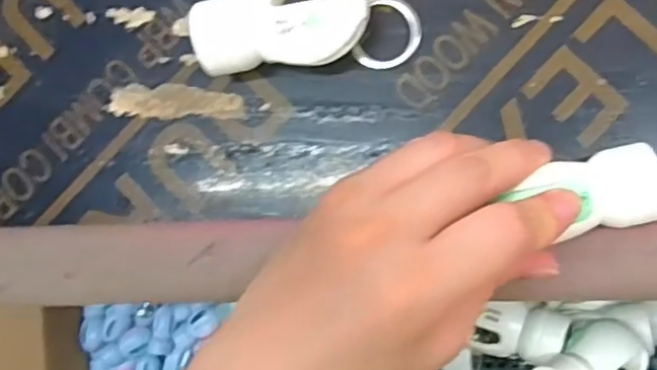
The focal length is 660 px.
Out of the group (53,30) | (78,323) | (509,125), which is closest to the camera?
(509,125)

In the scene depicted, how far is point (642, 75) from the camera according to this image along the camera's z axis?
0.248 metres

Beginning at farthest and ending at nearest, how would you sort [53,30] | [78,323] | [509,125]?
[78,323] → [53,30] → [509,125]

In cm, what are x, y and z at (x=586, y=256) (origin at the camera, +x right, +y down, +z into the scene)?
(9.9, 2.7, 24.0)

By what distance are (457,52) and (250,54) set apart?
8.4 centimetres

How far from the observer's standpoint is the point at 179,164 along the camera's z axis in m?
0.292

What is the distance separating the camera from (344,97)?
0.277 m

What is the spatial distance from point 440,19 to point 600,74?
0.229 ft

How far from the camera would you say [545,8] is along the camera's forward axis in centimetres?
25.8

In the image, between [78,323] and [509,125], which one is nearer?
[509,125]

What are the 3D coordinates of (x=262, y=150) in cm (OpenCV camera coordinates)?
(-2.6, -1.5, 28.5)

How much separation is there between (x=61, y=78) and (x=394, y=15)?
0.150 metres

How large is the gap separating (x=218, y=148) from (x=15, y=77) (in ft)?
0.323

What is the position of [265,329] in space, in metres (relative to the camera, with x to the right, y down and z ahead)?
(-0.020, 0.049, 0.232)

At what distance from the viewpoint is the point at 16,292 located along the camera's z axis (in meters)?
0.297

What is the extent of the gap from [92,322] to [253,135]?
748 mm

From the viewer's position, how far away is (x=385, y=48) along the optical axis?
0.899 ft

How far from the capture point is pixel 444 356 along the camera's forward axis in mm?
227

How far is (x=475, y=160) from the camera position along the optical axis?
211 millimetres

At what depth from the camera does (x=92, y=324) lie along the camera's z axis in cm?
95.0

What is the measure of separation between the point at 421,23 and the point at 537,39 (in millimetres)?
49

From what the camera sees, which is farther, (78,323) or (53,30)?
(78,323)
